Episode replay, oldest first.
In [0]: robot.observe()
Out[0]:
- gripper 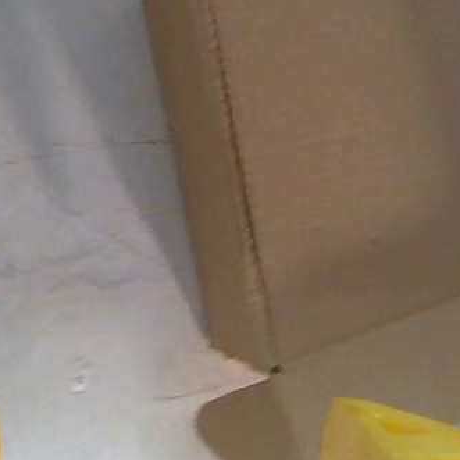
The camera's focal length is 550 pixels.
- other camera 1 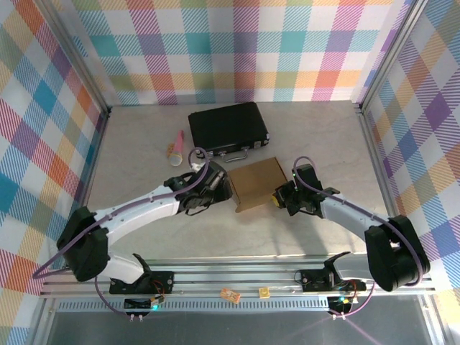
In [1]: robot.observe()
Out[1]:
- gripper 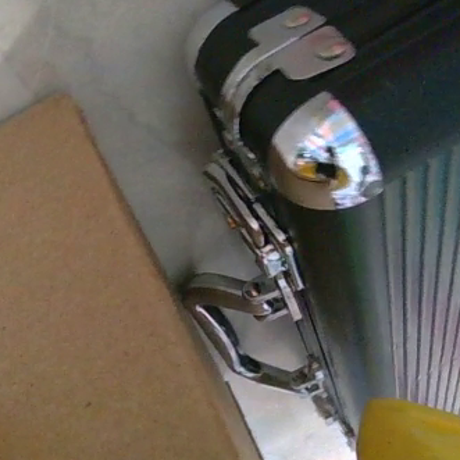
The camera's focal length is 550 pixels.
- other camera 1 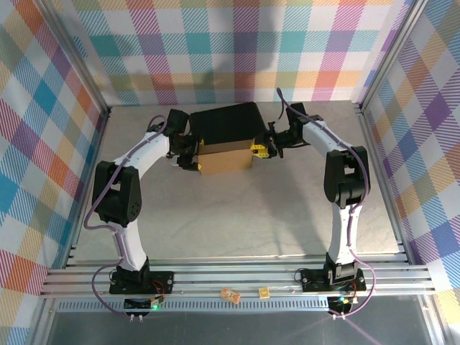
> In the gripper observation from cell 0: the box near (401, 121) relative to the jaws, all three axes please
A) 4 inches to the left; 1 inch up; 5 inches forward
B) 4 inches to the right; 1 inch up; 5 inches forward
B
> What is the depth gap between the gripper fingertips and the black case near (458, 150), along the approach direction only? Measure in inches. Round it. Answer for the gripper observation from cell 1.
1 inch.
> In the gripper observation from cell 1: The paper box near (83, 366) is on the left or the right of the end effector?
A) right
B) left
B
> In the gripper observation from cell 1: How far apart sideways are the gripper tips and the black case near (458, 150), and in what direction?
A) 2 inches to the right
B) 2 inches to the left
A
